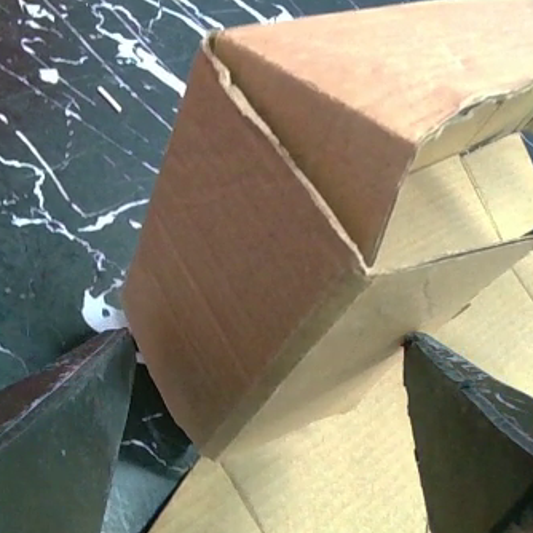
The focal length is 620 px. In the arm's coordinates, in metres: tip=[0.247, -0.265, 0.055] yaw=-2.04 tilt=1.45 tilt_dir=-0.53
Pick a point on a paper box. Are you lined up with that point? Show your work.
Paper box: pixel (350, 195)
Where the gripper would land if lowered straight down: (196, 409)
Error right in the picture ~ -0.014 m (measured parallel to the ground, though from here the point appears right of the landing spot)
Error up in the picture ~ -0.003 m
Picture right, in the arm's axes = (cos(yaw), sin(yaw)) = (cos(-2.04), sin(-2.04)) = (-0.452, -0.892)
Picture up, in the arm's axes = (-sin(yaw), cos(yaw)) = (0.892, -0.452)
Move = error right * picture right + error up * picture up = -0.014 * (-0.452, -0.892) + (-0.003) * (0.892, -0.452) = (0.004, 0.014) m
Goal = tip + move = (0.247, -0.265) + (0.004, 0.014) = (0.251, -0.251) m
Distance to move = sqrt(0.004**2 + 0.014**2) = 0.015 m
Lined up (within 0.02 m)? 0.015 < 0.02, so yes
